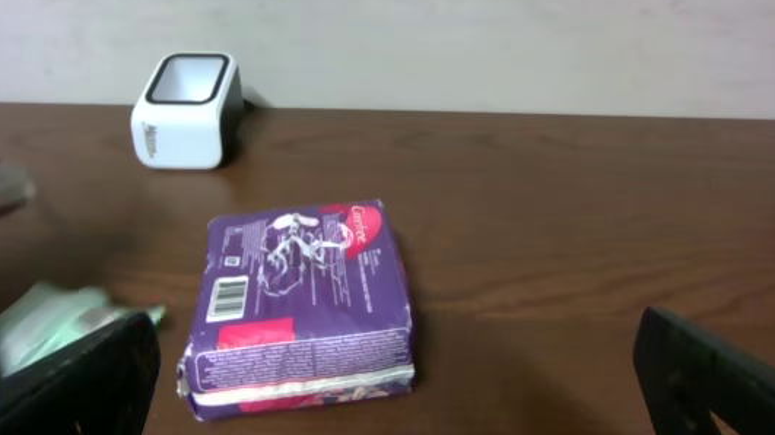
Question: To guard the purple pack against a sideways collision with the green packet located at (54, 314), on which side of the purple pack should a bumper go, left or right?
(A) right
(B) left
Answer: B

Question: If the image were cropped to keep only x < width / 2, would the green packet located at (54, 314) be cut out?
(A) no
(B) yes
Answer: A

